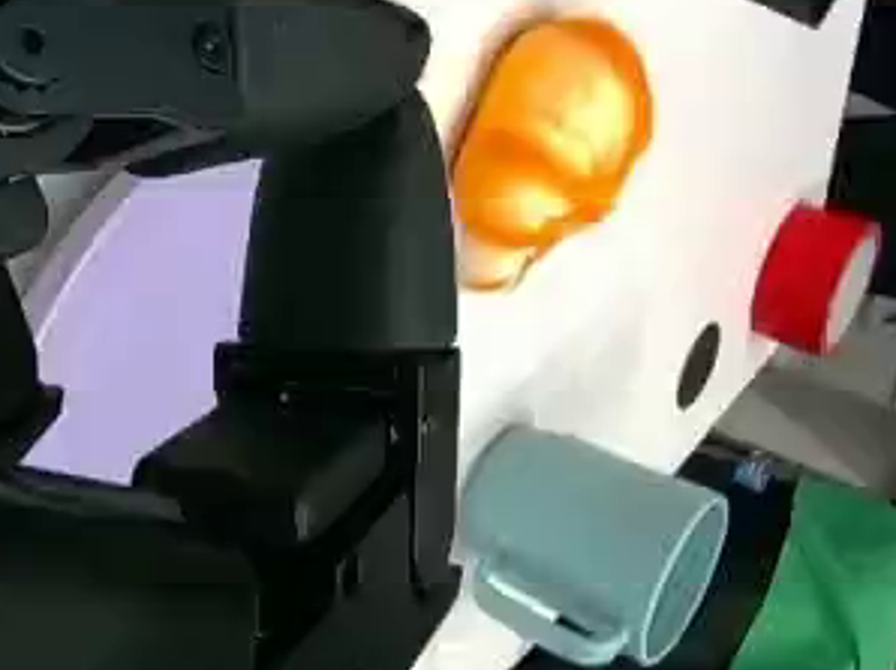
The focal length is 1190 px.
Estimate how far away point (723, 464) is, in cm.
119.7
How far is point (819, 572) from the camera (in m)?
1.122
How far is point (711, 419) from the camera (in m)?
0.792
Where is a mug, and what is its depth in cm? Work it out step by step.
Location: (590, 551)
Edge pixels: (544, 648), (617, 457)
Apparent span = sqrt((617 - 544)**2 + (648 - 457)**2) = 204 px
Real span ~ 9.0 cm
Distance = focal length * real span / apparent span = 1190 * 9.0 / 204 = 52.5 cm
